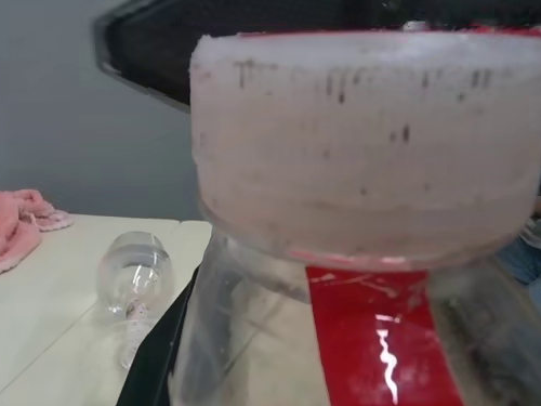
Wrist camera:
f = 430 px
real distance the surface at (167, 28) to the surface at (365, 193): 4.2 cm
camera range to the surface at (70, 325): 40.8 cm
camera-to-surface at (160, 395) distance: 6.3 cm
